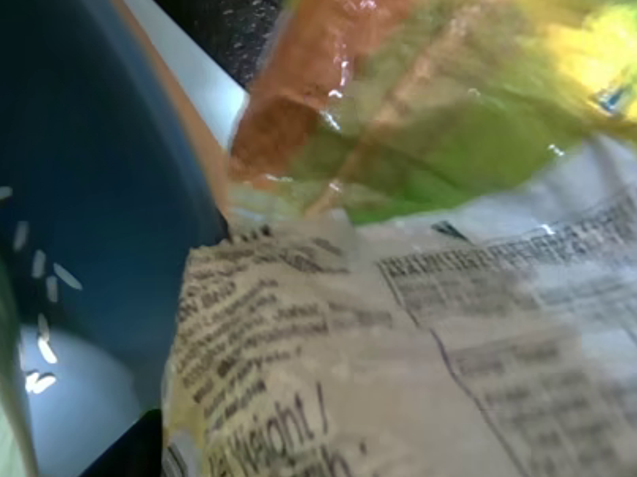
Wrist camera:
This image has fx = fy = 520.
Seen from the camera, the point at column 256, row 168 lies at a depth of 12 centimetres.
Straight-line distance, the point at column 158, row 343 to the point at column 187, row 444: 6 centimetres.
Of the point at column 187, row 444 and the point at column 158, row 343, the one with the larger depth is the point at column 158, row 343.
The point at column 315, row 449 lies at a distance from the point at column 256, row 168 of about 7 centimetres.
The distance separating the point at column 56, row 435 and the point at column 11, row 277 is roughly 4 centimetres.
Of the two, the point at column 56, row 435 and the point at column 315, row 449, the one nearest the camera is the point at column 315, row 449.
